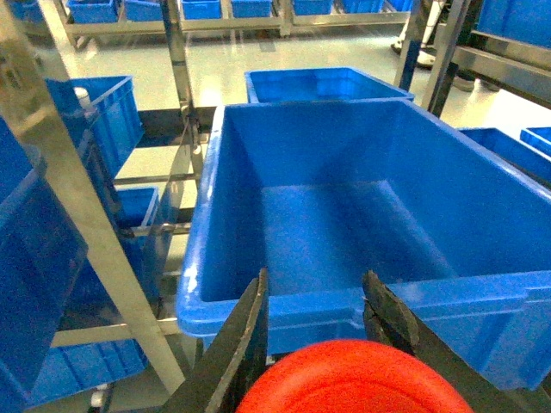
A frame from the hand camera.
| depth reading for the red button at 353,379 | 6 cm |
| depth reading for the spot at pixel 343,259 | 54 cm |
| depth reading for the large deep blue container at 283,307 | 23 cm |
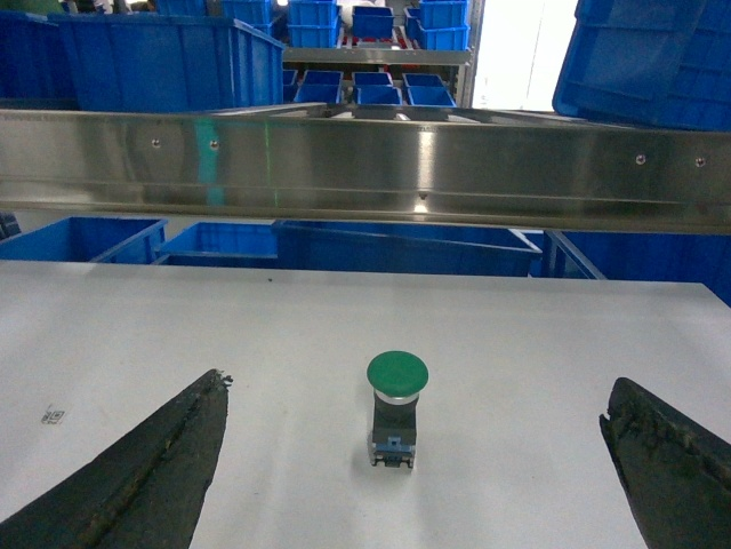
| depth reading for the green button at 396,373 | 29 cm |
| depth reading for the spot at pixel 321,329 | 44 cm |
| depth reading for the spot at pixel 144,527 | 7 cm |
